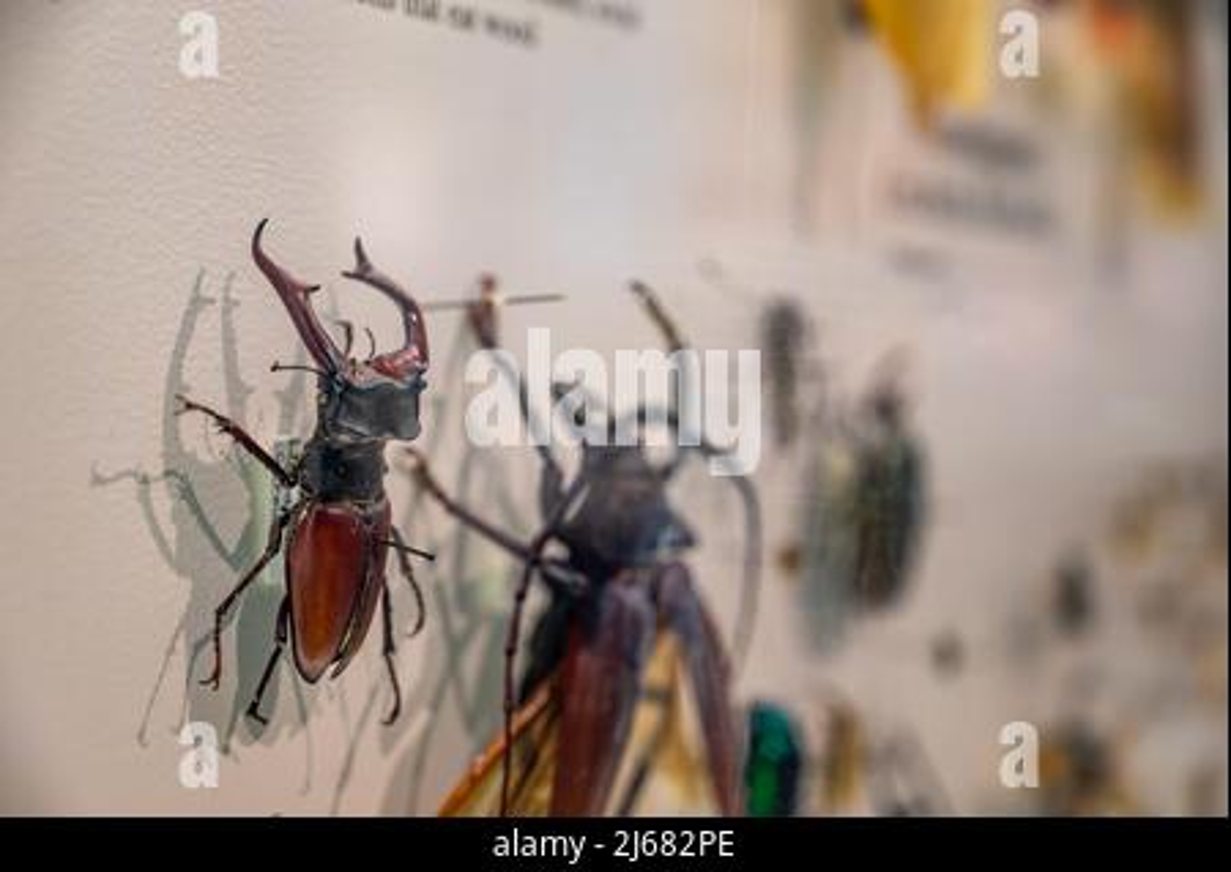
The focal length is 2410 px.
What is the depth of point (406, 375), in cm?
34.7
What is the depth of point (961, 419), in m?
0.451
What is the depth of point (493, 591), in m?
0.369
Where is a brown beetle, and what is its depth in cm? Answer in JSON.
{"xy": [337, 490], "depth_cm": 33.9}
